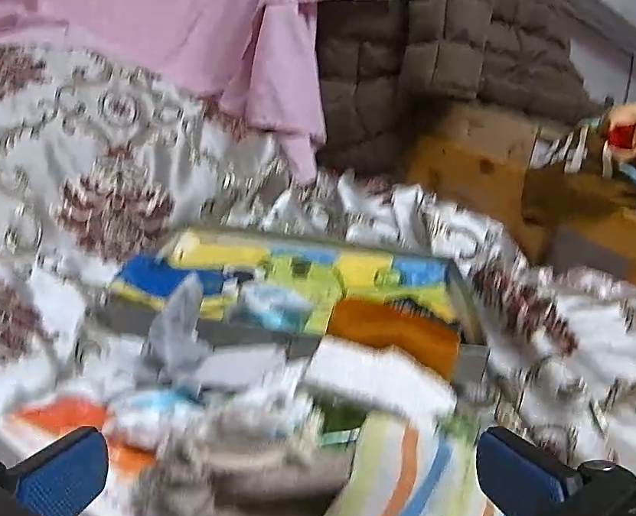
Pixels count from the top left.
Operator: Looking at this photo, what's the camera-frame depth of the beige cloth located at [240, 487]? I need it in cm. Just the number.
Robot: 24
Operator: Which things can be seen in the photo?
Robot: There is a tray with a colourful picture inside, a striped cloth, an orange-brown item, crumpled white and beige items, patterned fabric, a pink cloth and a dark quilted item.
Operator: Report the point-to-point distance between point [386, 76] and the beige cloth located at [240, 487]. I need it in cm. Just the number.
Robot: 85
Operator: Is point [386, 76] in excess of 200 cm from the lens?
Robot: no
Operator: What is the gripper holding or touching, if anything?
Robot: Nothing that can be seen
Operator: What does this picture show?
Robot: A blurry view from a gripper shows a cluttered bed or similar surface with patterned fabric, a colourful tray and a jumble of cloths and other items.
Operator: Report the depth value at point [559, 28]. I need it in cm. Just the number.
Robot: 106
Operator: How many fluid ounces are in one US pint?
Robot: 16 fluid ounces
